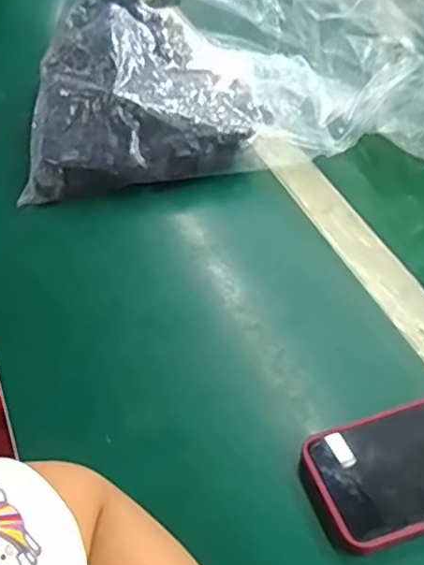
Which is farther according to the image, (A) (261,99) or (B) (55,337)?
(A) (261,99)

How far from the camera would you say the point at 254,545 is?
37.5 cm

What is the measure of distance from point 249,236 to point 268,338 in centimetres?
11.7

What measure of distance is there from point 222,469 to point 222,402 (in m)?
0.051

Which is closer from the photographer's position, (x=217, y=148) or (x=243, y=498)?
(x=243, y=498)

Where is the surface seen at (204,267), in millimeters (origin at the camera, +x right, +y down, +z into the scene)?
(-7, -12, 540)

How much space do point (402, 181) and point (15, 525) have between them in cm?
55.3

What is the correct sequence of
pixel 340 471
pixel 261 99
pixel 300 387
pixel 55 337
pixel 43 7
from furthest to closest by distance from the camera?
pixel 43 7 → pixel 261 99 → pixel 55 337 → pixel 300 387 → pixel 340 471

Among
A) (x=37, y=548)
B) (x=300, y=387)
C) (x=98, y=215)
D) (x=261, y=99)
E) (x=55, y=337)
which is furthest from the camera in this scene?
(x=261, y=99)

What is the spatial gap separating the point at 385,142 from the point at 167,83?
9.17 inches

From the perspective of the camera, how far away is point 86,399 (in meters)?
0.452

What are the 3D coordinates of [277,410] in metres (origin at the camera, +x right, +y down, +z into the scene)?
(0.047, 0.091, 0.434)

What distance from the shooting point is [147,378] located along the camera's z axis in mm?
461

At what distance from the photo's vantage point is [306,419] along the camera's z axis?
0.428m

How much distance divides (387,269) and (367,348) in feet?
0.283

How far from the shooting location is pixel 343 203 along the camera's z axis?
577 millimetres

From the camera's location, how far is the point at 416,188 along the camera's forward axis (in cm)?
67.2

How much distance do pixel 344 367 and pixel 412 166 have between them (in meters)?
0.300

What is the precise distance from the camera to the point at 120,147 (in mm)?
594

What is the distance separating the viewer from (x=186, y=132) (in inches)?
23.72

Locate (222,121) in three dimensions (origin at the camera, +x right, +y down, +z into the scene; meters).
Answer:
(0.009, -0.147, 0.593)

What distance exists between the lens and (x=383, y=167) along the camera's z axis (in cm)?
67.9
